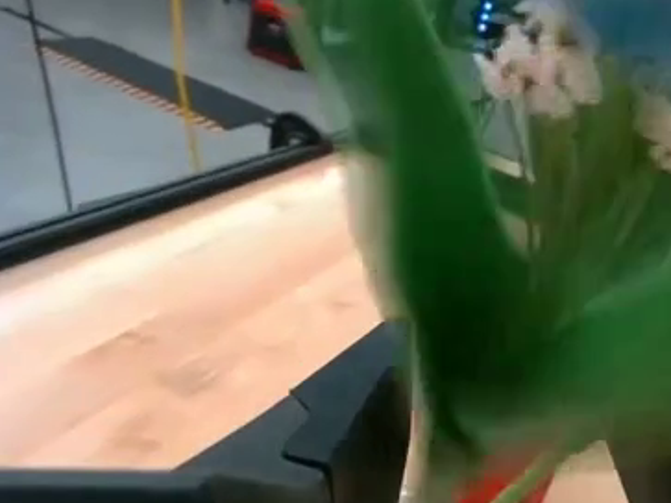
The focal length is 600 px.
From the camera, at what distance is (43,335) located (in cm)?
44.4

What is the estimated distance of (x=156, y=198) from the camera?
60.7 cm

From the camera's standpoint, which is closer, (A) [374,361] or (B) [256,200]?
(A) [374,361]

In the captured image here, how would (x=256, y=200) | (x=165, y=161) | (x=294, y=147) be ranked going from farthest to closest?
(x=165, y=161), (x=294, y=147), (x=256, y=200)

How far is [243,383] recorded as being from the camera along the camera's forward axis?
1.402 feet

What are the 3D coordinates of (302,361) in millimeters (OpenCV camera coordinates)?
(-22, 81, 454)

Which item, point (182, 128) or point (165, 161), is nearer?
point (165, 161)

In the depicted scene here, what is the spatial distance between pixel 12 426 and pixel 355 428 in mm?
364

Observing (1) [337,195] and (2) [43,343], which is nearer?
(2) [43,343]

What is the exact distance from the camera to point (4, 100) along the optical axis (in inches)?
130.75

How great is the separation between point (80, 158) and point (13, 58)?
4.650 feet

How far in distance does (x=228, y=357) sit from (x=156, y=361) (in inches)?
1.85

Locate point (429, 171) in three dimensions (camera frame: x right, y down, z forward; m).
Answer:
(0.011, -0.009, 0.068)

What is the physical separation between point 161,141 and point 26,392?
2.987 metres

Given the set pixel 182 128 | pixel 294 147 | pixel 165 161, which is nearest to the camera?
pixel 294 147

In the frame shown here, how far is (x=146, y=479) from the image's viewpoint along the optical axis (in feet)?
0.125

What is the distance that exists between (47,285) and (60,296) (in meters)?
0.017

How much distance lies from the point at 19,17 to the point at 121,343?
4.859m

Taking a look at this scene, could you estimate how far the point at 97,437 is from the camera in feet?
1.227

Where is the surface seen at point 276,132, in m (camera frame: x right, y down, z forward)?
(-0.074, -0.158, 0.820)

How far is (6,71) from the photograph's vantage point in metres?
3.681

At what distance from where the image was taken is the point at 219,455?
6.4 centimetres

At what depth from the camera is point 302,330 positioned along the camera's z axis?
1.600 ft
